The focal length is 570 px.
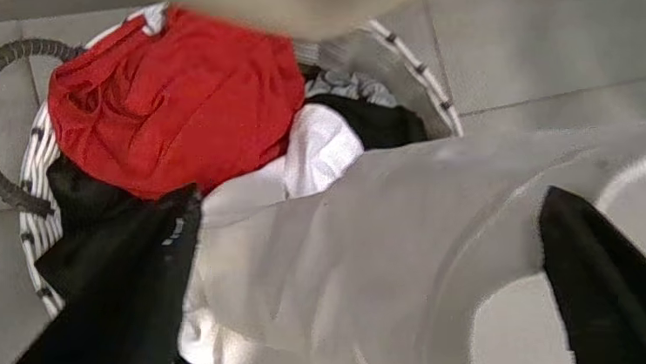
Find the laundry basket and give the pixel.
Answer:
[34, 158]

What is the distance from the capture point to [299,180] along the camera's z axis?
17.17 inches

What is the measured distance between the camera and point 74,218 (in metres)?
0.443

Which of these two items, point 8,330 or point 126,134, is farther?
point 8,330

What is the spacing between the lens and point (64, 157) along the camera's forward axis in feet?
1.466

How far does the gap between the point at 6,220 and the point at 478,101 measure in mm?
725

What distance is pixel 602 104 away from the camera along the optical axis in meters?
1.038

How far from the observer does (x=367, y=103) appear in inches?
21.16

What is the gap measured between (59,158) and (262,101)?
167mm

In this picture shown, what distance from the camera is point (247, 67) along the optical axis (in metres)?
0.440

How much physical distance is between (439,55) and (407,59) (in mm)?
465

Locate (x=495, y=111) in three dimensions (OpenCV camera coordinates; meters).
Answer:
(0.291, -0.116, 0.960)

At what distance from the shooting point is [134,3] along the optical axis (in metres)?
0.779

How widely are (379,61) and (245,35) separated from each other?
14.4 centimetres

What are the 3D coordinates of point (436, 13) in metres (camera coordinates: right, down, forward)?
(0.189, -0.279, 0.963)

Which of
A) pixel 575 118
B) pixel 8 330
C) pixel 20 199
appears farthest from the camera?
pixel 575 118

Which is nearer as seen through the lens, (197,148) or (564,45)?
(197,148)

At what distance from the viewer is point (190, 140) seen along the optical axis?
430 millimetres
